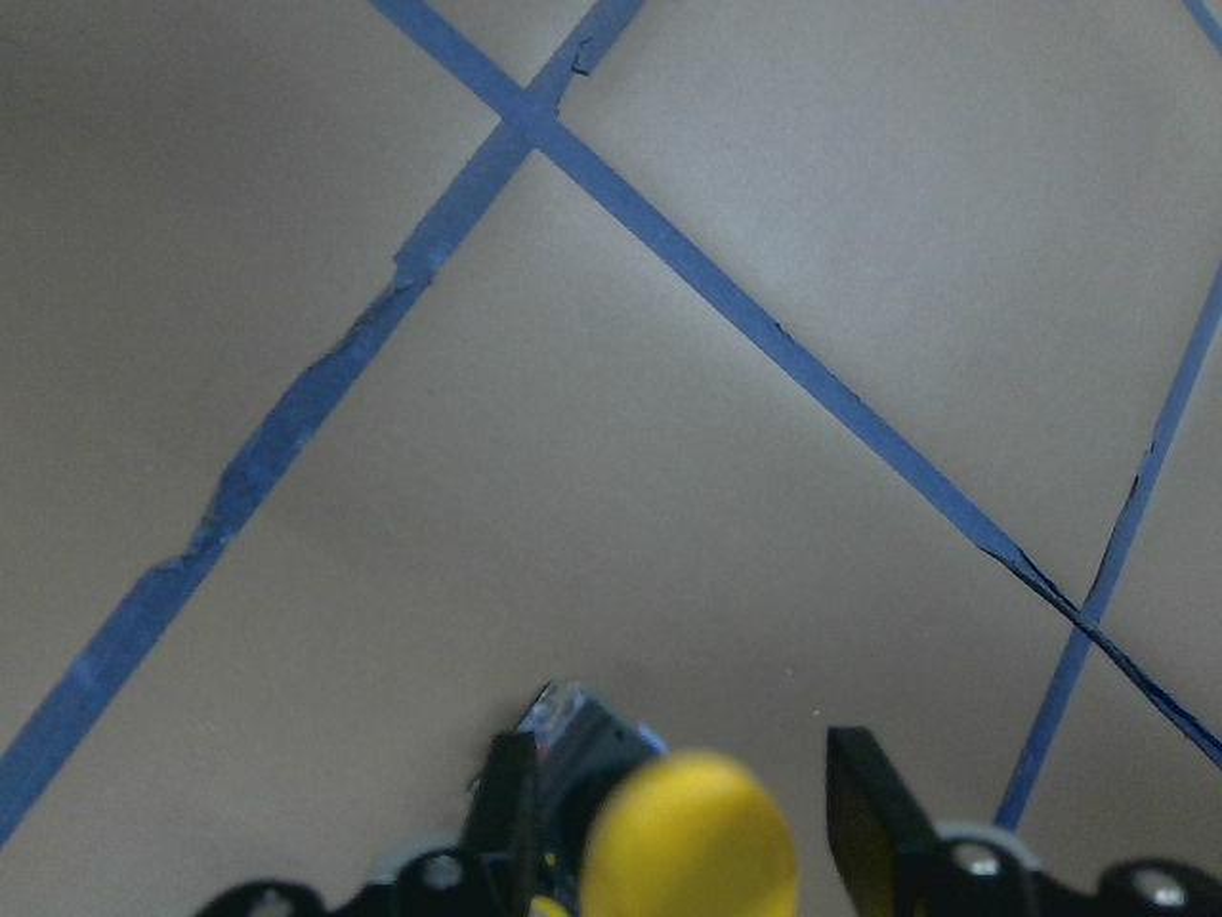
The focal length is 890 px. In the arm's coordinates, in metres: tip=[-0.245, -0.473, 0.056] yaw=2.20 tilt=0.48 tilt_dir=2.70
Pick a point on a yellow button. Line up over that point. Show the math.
Yellow button: pixel (690, 839)
Going straight down, the gripper lands at: (680, 778)
Error right in the image ≈ -0.003 m
Error up in the image ≈ -0.008 m
Image right, in the arm's axes = (cos(yaw), sin(yaw)) = (cos(2.20), sin(2.20)) = (-0.589, 0.808)
Image up, in the arm's axes = (-sin(yaw), cos(yaw)) = (-0.808, -0.589)
Move = error right * image right + error up * image up = -0.003 * (-0.589, 0.808) + (-0.008) * (-0.808, -0.589) = (0.008, 0.002) m
Goal = tip + move = (-0.245, -0.473) + (0.008, 0.002) = (-0.237, -0.471) m
Length of the move = sqrt(0.008^2 + 0.002^2) = 0.008 m
Lined up before moving (within 0.02 m)? 0.008 < 0.02, so yes
